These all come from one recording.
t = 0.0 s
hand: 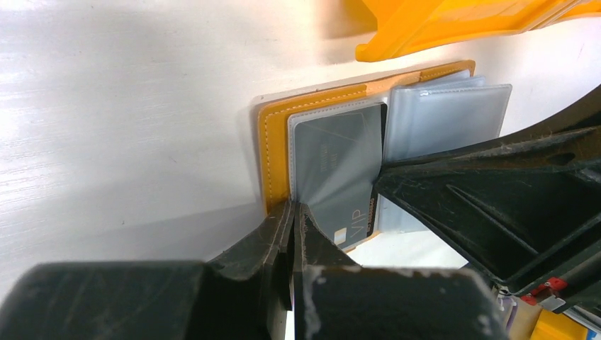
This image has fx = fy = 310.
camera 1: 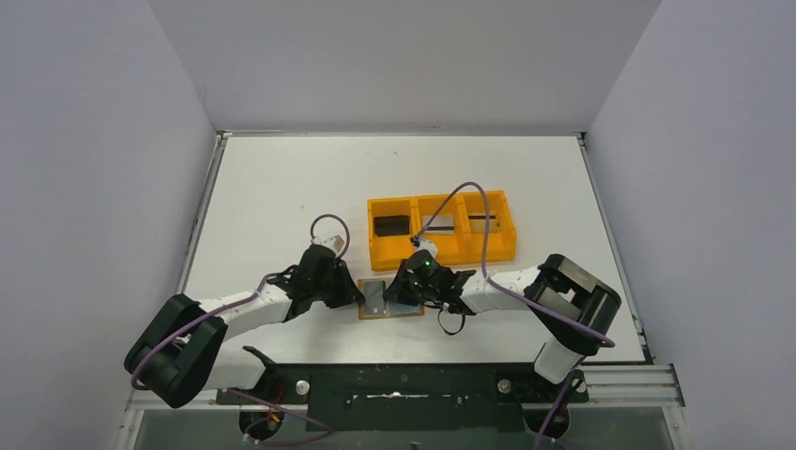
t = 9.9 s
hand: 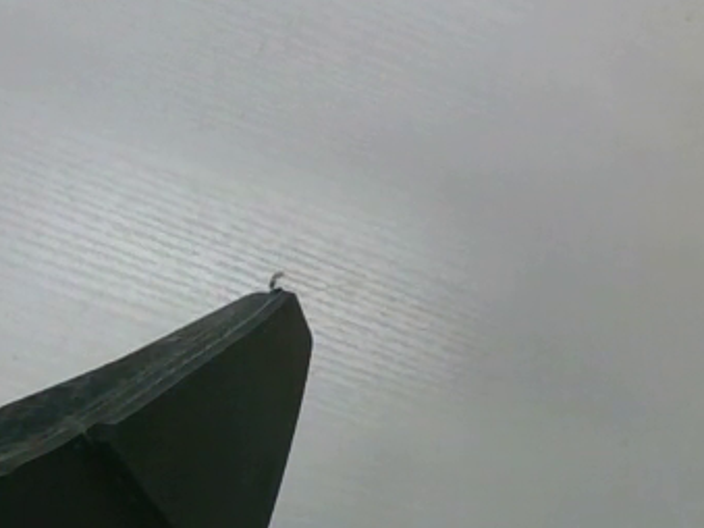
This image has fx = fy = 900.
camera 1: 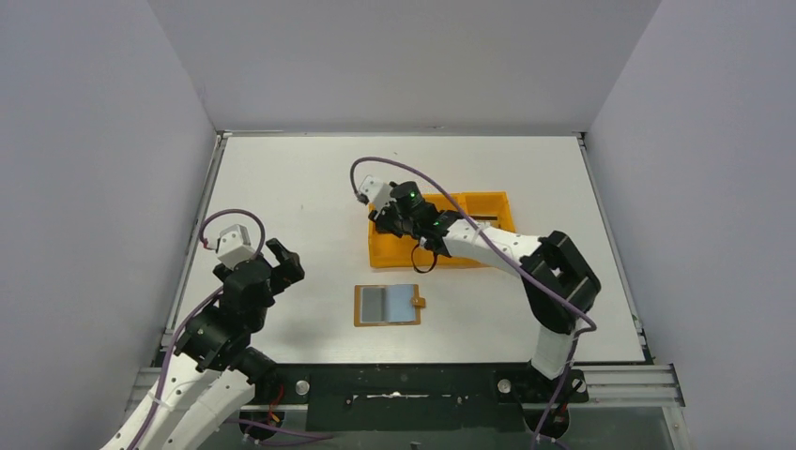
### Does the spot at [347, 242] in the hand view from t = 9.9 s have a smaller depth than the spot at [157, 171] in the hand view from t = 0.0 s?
nope

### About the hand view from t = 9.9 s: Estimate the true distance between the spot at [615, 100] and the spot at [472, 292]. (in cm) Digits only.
9.8

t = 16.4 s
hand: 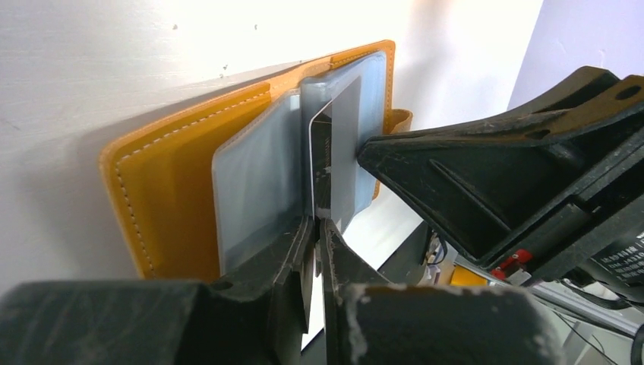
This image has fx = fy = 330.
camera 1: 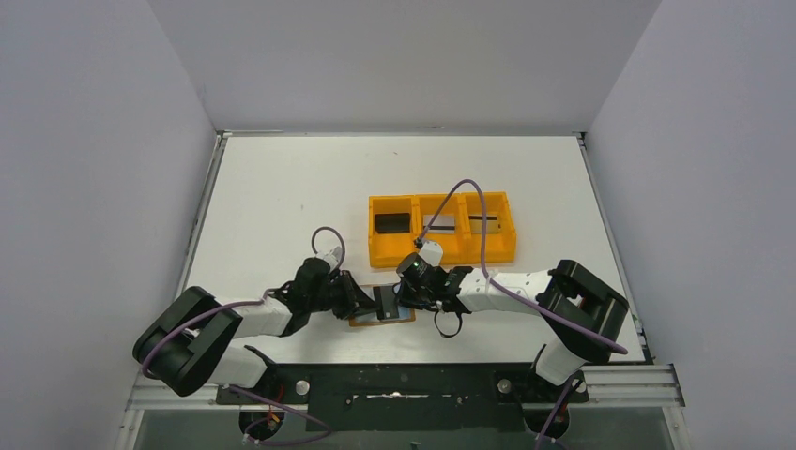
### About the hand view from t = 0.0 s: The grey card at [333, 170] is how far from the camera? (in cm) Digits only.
15.4

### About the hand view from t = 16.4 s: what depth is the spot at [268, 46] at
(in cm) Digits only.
11.3

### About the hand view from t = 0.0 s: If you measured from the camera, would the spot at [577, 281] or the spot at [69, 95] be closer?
spot at [69, 95]

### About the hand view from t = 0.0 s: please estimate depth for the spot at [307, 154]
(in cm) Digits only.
14.1

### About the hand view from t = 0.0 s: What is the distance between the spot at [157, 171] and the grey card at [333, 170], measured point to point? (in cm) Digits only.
8.0

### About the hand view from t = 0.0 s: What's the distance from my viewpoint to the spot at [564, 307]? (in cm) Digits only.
13.8

